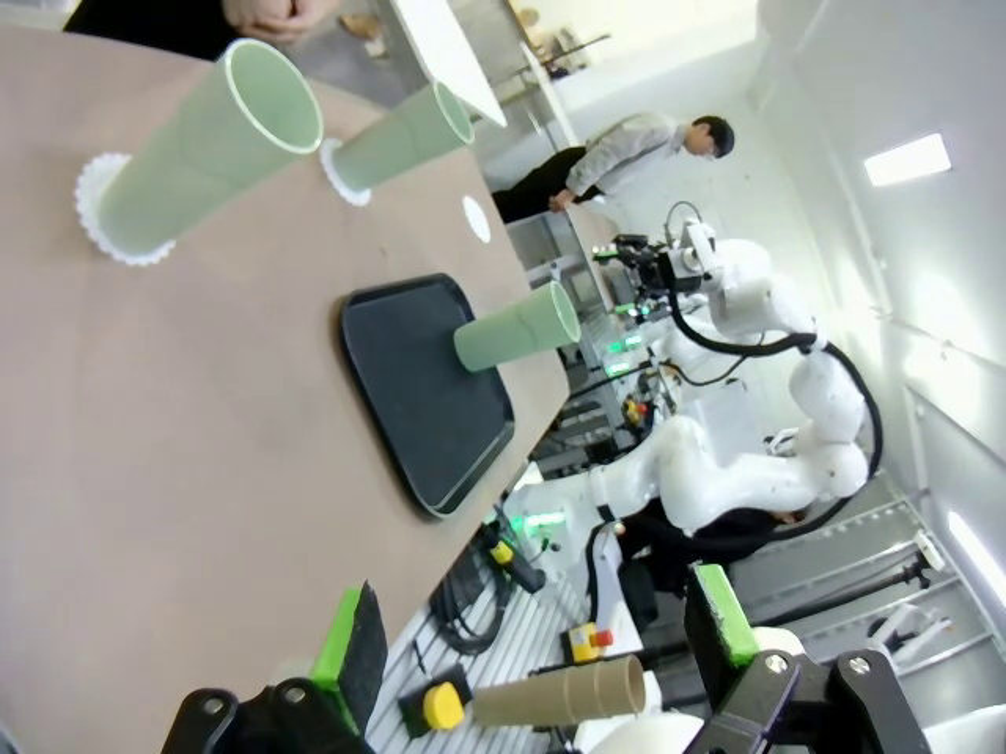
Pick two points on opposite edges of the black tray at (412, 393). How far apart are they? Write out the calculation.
Actual size: about 26.1 cm
Edge pixels: (387, 287), (473, 486)
Apparent size = sqrt((473 - 387)^2 + (486 - 287)^2) = 217 px
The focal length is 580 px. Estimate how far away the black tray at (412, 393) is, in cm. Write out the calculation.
Depth = focal length * actual size / apparent size = 580 * 26.1 / 217 = 69.8 cm
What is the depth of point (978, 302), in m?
2.311
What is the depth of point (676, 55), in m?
3.437
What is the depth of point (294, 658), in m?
0.371
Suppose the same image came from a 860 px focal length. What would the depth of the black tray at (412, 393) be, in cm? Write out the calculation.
Depth = focal length * actual size / apparent size = 860 * 26.1 / 217 = 103.4 cm
